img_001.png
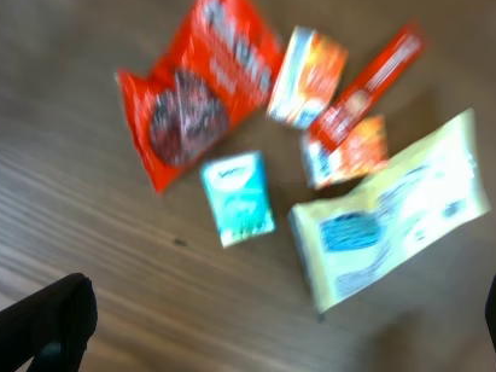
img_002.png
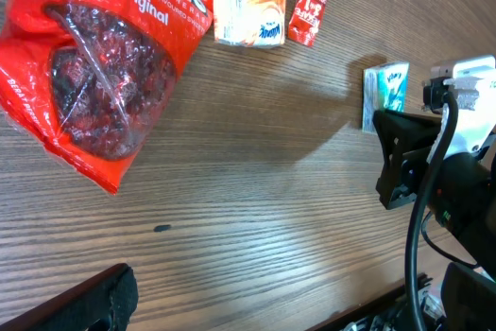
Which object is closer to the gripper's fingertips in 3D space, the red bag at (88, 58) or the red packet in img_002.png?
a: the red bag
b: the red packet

a

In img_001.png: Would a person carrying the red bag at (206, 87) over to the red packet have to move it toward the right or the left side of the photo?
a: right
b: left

a

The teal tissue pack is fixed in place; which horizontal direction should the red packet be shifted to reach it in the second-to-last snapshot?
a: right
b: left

b

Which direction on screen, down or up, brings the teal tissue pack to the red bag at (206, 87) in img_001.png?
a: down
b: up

b

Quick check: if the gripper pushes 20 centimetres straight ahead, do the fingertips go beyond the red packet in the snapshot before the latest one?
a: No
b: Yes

a

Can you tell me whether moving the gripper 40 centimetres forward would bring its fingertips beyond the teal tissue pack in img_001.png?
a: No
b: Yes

b

